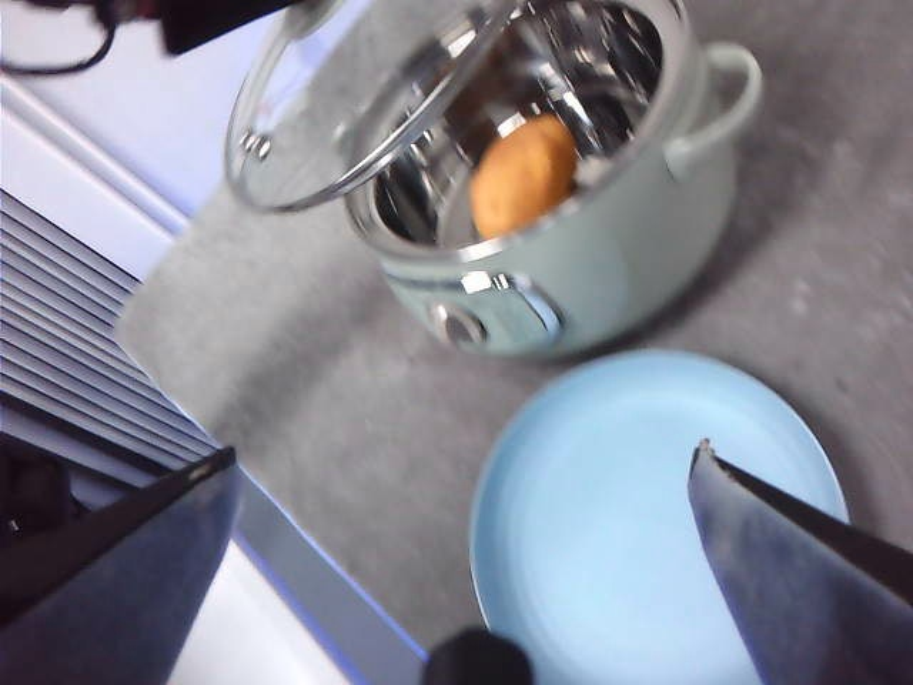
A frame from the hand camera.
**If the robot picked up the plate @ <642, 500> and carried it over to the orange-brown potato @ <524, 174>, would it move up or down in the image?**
up

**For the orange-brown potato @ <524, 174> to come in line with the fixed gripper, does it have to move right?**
No.

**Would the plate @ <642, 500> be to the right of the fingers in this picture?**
Yes.

